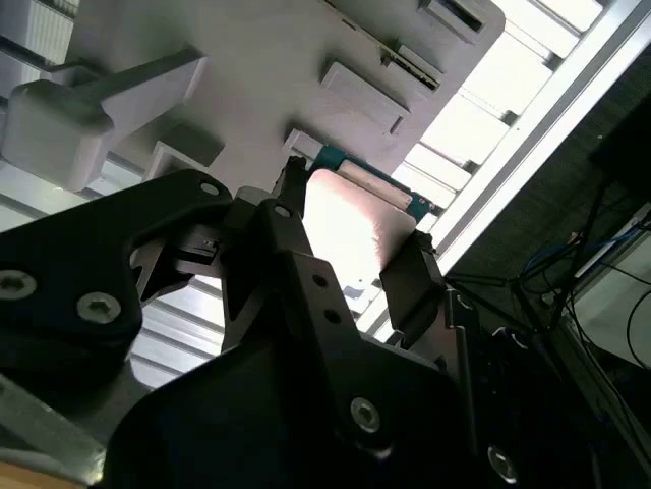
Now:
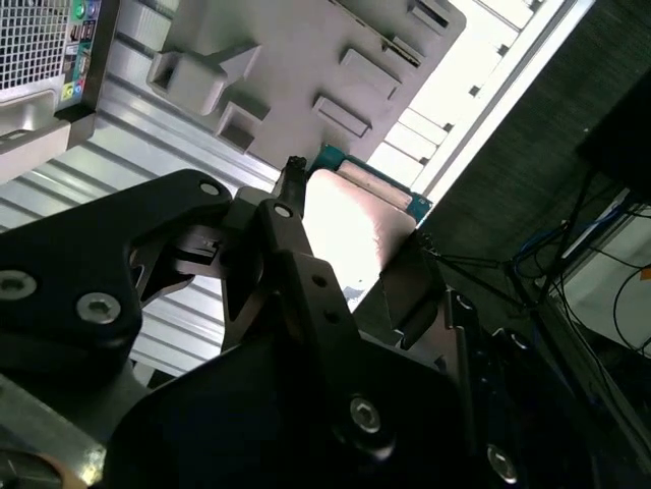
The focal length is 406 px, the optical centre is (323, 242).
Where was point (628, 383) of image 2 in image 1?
[638, 401]
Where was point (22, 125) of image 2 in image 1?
out of view
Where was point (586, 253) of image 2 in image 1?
[599, 268]
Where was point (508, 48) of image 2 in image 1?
[561, 59]
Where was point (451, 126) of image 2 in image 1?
[474, 166]
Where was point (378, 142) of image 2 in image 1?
hidden
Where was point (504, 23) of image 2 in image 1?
[559, 25]
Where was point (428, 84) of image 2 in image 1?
[447, 110]
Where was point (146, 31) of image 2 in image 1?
[41, 36]
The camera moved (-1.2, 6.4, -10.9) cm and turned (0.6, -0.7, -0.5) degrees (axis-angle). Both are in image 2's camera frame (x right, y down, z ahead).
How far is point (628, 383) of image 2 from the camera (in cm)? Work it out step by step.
In image 1: (638, 401)
Lens distortion: small
Corrected for the turn = (638, 401) rotated by (-0.6, 0.7, 0.5) degrees = (646, 410)
Parallax in y = 410 - 383 = 27 px
Pixels from centre = 410 - 242 = 168 px
Depth = (focal length * move down - pixels from centre * move ahead) / parallax = (406 * 6.4 - 168 * (-10.9)) / 27 = (2598.4 - (-1831.2)) / 27 = 4429.6 / 27 = 164.1 cm
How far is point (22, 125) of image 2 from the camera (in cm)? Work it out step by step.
In image 1: out of view, so can't triangulate
Depth: about 32.1 cm
